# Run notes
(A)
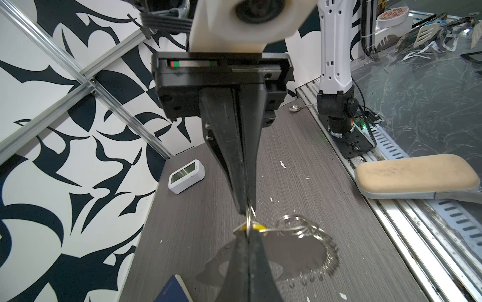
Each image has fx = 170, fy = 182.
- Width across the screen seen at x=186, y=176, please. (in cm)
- around 8.2 centimeters
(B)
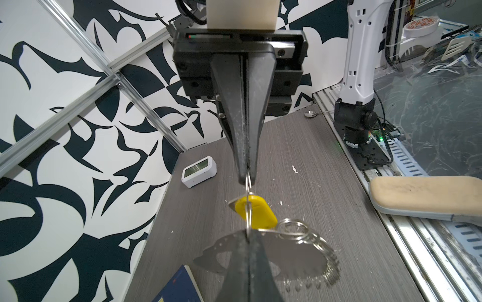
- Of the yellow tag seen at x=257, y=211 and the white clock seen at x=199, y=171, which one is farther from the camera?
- the white clock
